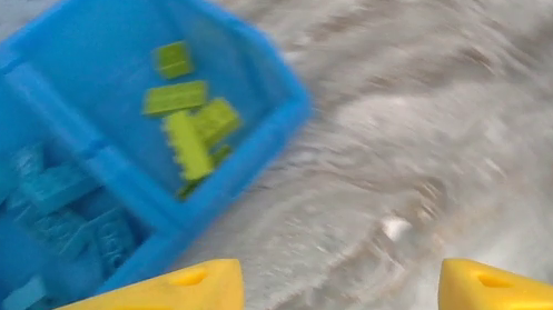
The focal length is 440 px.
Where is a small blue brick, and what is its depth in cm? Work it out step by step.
Pixel: (52, 190)
Edge pixels: (50, 169), (67, 204)
Span in the image = √((67 − 50)² + (204 − 169)²) = 39 px
Actual span ≈ 3.6 cm
Distance from the camera = focal length × actual span / span in the image = 440 × 3.6 / 39 = 40.6 cm
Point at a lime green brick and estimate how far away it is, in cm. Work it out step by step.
Pixel: (176, 97)
Edge pixels: (143, 103), (207, 91)
Span in the image = √((207 − 143)² + (103 − 91)²) = 65 px
Actual span ≈ 6.8 cm
Distance from the camera = focal length × actual span / span in the image = 440 × 6.8 / 65 = 46.0 cm
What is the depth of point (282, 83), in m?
0.380
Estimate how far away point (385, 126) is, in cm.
42.5
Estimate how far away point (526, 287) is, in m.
0.075
